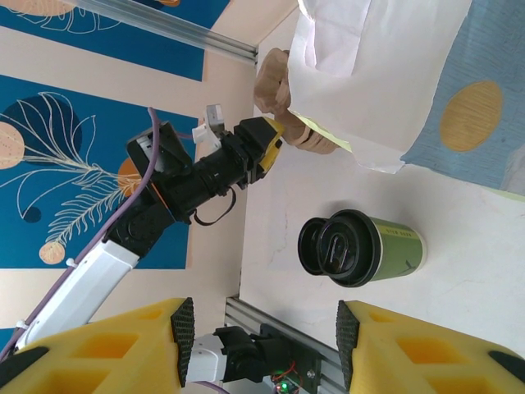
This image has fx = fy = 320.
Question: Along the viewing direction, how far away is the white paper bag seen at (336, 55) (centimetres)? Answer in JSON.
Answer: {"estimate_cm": 22.2}

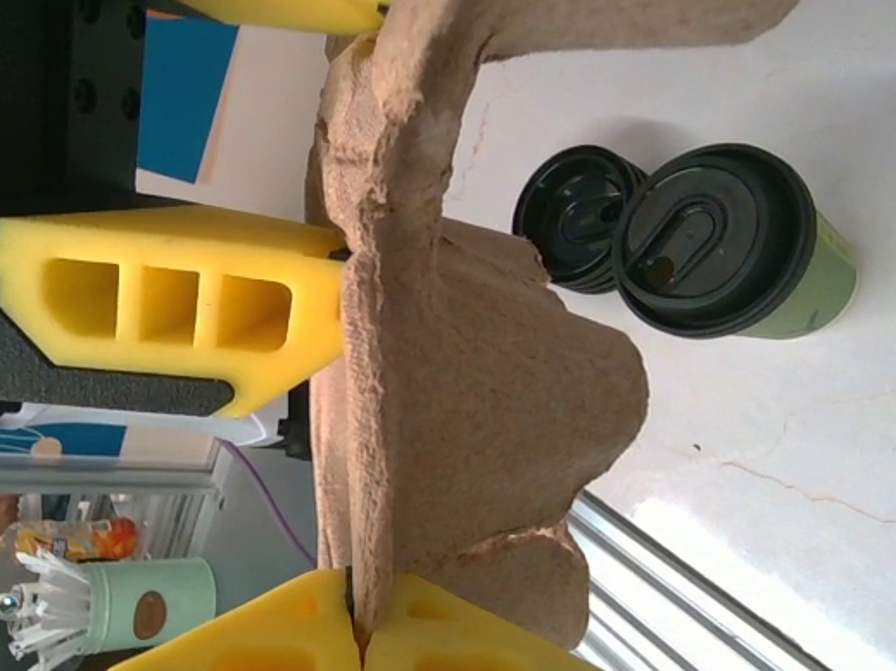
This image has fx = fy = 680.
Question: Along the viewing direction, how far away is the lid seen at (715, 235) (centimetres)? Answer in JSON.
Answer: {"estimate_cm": 29.4}

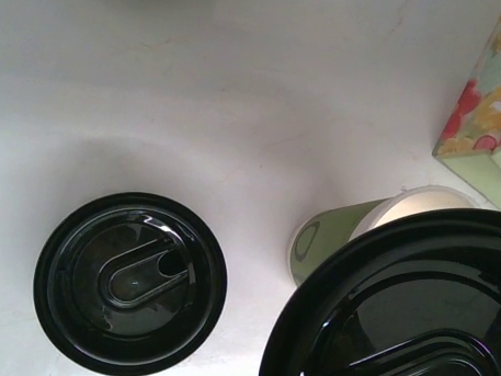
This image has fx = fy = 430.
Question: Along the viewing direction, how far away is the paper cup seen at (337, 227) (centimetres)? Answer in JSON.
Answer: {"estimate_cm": 22.4}

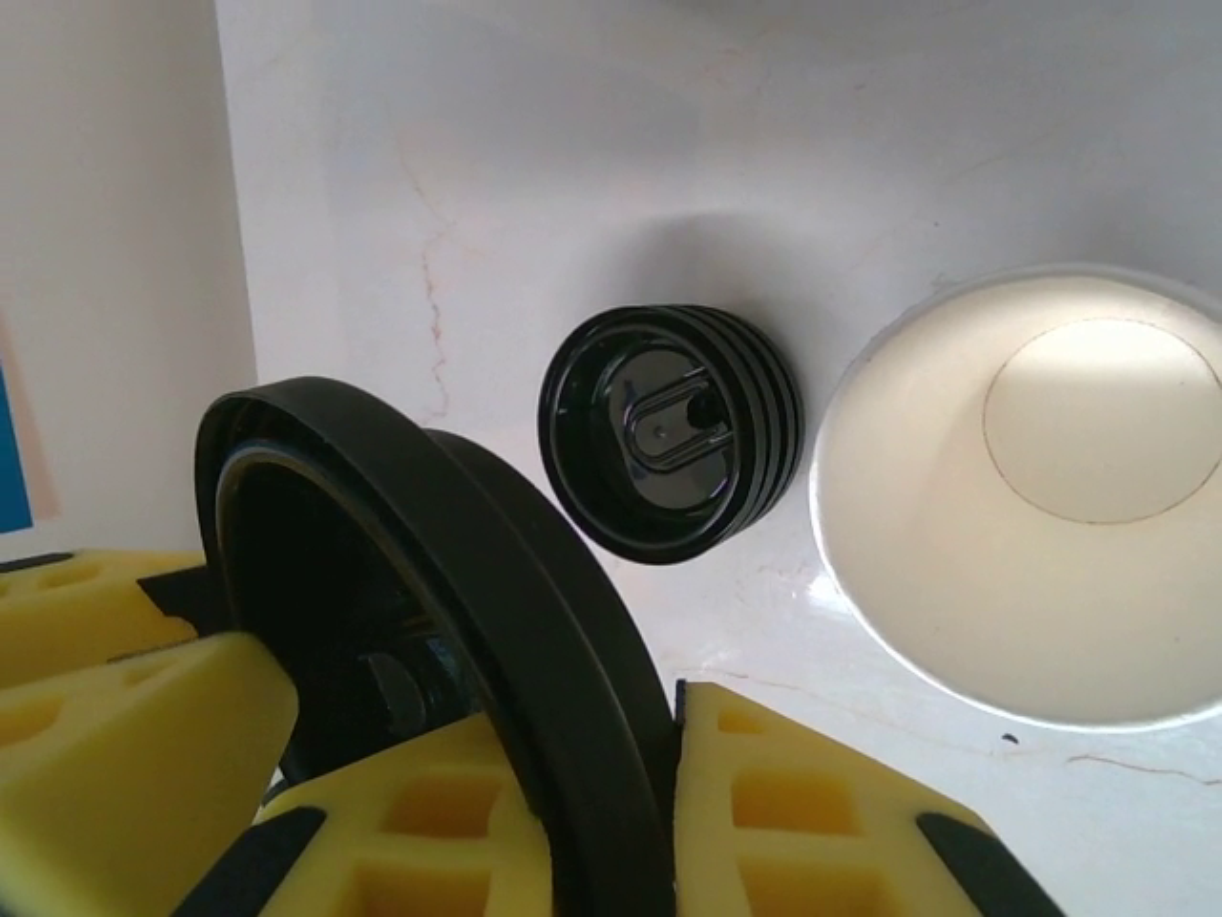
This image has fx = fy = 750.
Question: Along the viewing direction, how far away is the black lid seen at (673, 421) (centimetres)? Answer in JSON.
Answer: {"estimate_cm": 26.5}

